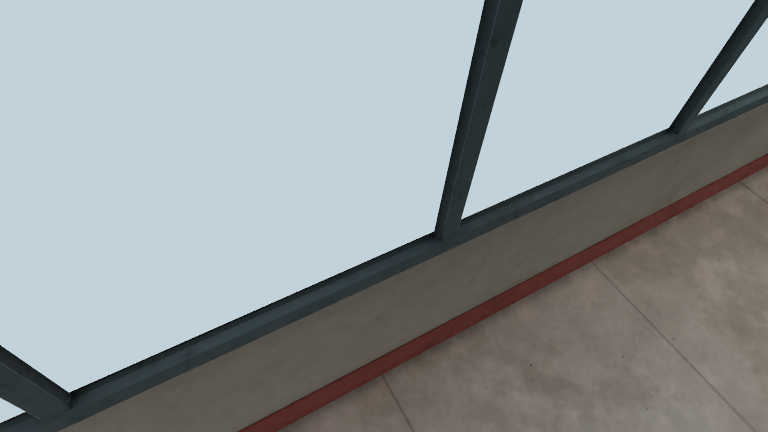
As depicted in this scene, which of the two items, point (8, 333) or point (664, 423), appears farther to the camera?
point (664, 423)

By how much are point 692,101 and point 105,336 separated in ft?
4.17

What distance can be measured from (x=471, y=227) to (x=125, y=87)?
2.225 ft

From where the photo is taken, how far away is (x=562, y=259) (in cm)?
157.9

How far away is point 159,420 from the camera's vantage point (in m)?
0.95

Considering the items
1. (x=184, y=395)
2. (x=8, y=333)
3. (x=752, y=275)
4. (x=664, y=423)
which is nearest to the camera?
(x=8, y=333)

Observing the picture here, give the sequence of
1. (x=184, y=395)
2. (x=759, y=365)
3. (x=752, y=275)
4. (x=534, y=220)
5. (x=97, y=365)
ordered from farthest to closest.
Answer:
(x=752, y=275)
(x=759, y=365)
(x=534, y=220)
(x=184, y=395)
(x=97, y=365)

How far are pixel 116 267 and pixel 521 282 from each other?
4.054 ft

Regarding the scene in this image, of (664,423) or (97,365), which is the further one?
(664,423)

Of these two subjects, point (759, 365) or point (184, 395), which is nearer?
point (184, 395)

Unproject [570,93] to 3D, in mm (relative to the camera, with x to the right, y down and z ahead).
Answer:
(327, -215, 825)

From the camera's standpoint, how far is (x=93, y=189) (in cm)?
48.8

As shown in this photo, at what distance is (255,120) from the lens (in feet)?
1.73

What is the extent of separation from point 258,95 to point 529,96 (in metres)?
0.46

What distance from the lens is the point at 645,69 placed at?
899 mm

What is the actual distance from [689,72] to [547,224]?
472 mm

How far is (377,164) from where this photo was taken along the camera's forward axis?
69.5 centimetres

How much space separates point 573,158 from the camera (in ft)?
3.36

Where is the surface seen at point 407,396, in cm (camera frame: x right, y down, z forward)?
(7.1, 54.6, 142.2)

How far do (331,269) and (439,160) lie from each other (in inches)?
10.77

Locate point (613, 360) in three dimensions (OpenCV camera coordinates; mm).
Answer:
(744, 468, 1524)

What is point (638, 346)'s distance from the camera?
1.56 meters

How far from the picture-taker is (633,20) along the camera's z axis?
762 mm
